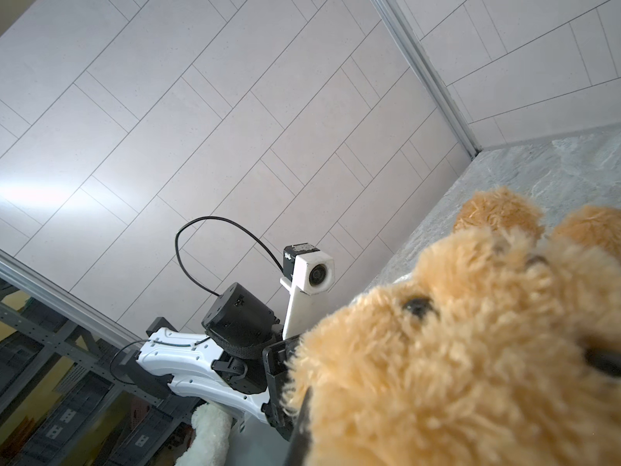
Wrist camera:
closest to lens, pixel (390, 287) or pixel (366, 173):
pixel (390, 287)
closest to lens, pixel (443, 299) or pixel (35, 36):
pixel (443, 299)
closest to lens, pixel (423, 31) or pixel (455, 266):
pixel (455, 266)
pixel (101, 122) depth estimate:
61.9 cm
